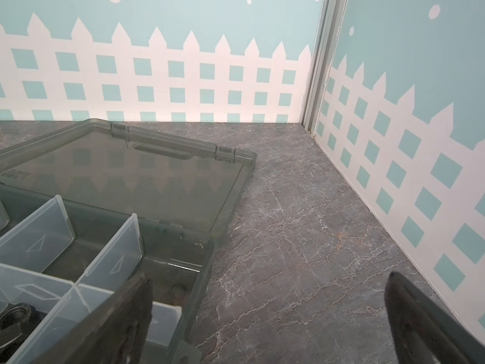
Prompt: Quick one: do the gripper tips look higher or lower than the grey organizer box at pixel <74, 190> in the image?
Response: lower

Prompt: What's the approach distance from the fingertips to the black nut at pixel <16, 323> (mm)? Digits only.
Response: 42

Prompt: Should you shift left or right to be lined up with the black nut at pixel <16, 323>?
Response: left

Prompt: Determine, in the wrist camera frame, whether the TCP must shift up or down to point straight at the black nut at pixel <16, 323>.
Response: down

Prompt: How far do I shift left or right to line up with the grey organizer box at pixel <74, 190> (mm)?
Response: left 242

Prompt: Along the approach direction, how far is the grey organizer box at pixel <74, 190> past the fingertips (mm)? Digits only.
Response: 186

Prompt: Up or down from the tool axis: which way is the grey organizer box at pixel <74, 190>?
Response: down

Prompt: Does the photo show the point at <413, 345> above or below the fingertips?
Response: below

